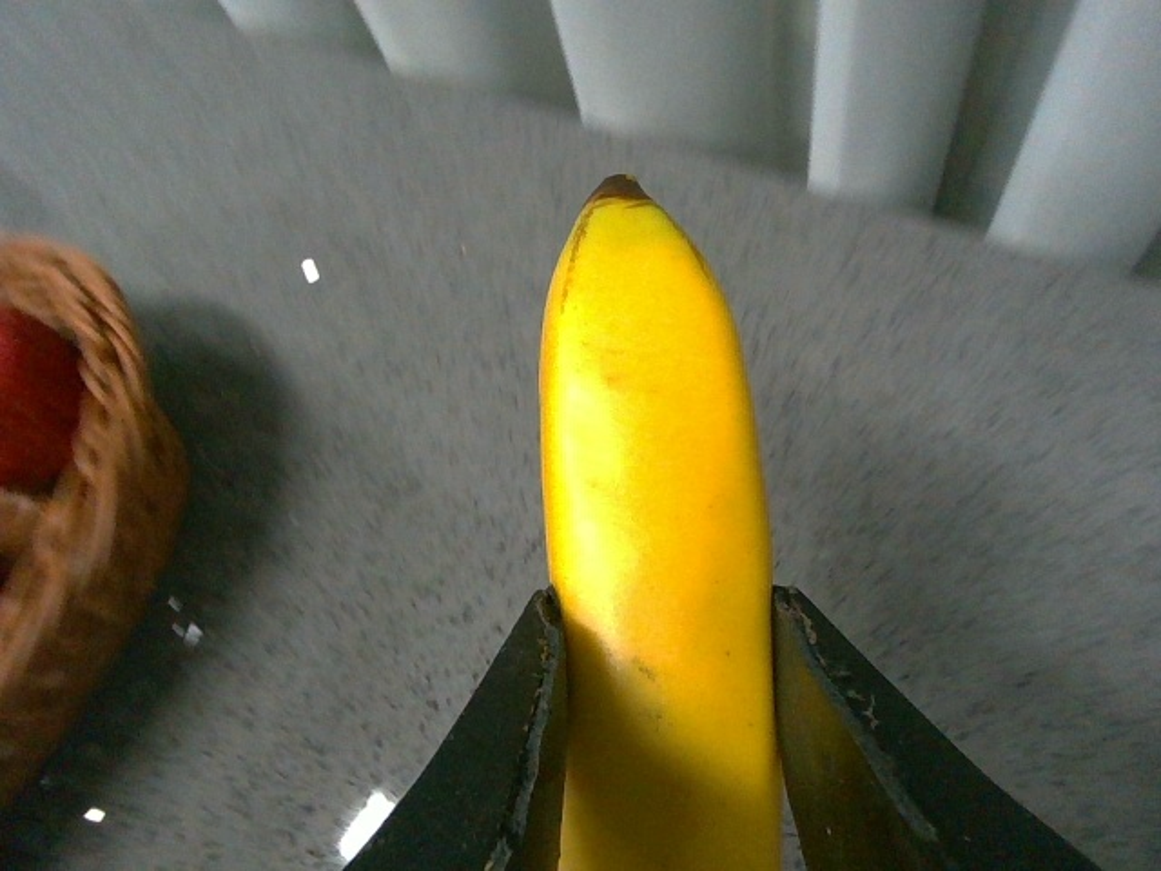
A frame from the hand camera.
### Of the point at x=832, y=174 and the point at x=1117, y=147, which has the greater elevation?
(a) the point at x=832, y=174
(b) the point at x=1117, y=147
(b) the point at x=1117, y=147

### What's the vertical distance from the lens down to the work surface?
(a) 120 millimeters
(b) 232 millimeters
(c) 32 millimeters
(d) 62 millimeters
(b) 232 millimeters

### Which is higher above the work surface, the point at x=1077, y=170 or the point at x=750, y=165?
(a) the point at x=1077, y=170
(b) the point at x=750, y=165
(a) the point at x=1077, y=170

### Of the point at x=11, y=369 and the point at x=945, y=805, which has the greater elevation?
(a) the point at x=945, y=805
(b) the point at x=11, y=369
(a) the point at x=945, y=805

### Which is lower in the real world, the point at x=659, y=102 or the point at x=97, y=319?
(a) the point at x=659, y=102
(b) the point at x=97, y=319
(a) the point at x=659, y=102

